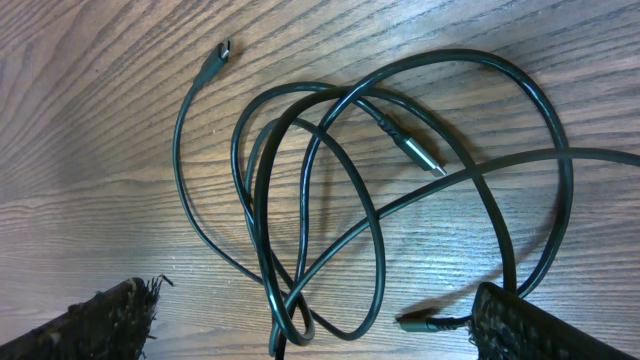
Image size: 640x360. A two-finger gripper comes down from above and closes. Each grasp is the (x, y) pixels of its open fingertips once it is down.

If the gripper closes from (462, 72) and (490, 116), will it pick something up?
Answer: No

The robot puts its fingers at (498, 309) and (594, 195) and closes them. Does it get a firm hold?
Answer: No

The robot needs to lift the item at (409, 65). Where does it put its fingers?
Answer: [[328, 70], [408, 237]]

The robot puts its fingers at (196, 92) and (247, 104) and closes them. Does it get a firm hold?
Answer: No

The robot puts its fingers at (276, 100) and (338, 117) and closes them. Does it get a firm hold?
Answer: Yes

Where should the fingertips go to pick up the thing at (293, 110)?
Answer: [[278, 110], [333, 118]]

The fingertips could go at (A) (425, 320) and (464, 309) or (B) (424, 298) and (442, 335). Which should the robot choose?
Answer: B

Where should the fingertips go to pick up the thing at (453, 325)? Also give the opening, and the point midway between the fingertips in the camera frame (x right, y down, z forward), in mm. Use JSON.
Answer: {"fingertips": [[422, 298], [439, 336]], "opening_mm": 30, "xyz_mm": [72, 88, 204]}

